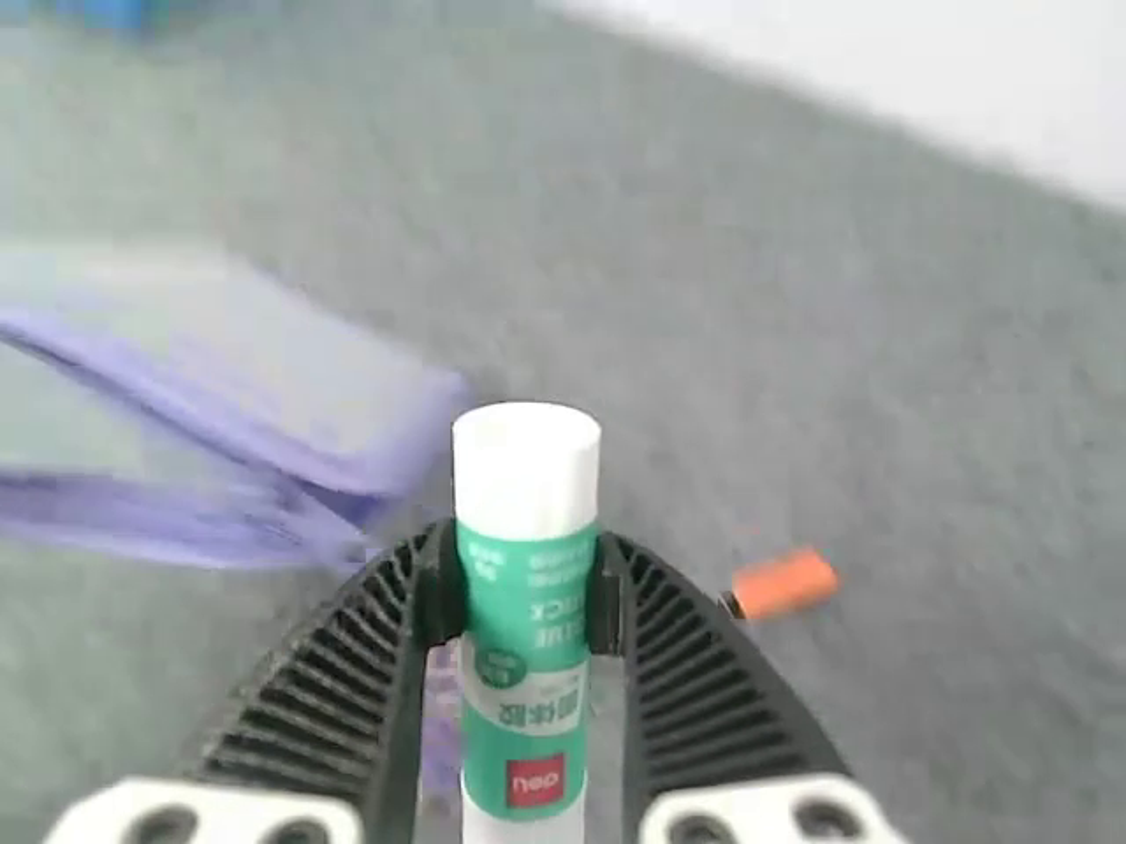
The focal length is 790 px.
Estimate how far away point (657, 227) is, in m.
0.426
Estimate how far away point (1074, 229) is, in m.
0.432
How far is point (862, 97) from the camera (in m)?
0.431
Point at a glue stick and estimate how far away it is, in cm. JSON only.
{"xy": [525, 465], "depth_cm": 11.5}
